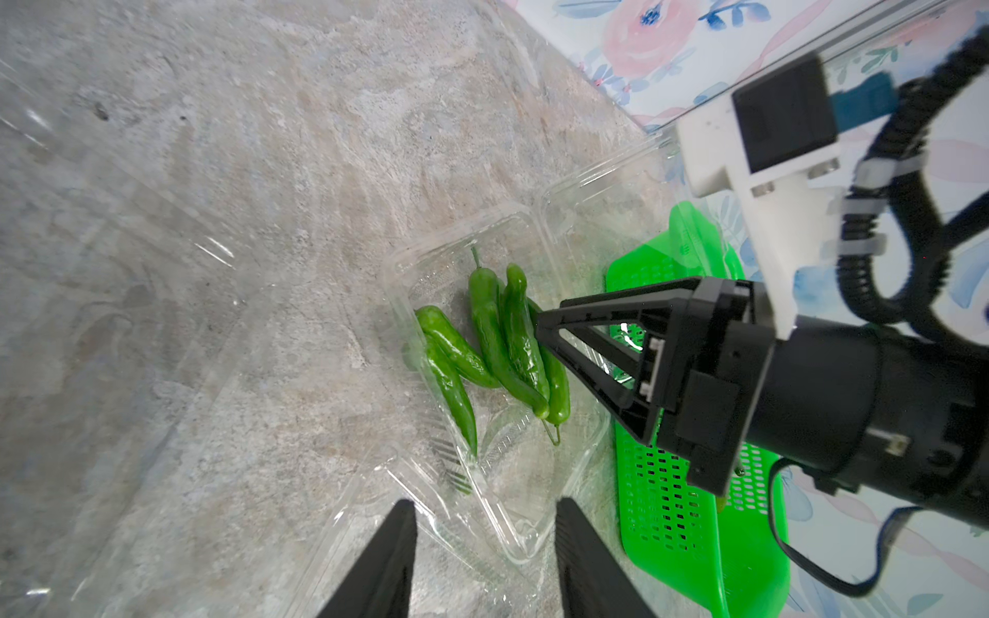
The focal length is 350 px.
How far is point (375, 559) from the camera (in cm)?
7.1
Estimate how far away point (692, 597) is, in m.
0.276
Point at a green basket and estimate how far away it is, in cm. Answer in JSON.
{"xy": [709, 552], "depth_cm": 26.2}
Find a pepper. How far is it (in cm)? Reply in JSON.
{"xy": [430, 316], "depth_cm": 20.9}
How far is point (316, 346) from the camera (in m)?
0.184
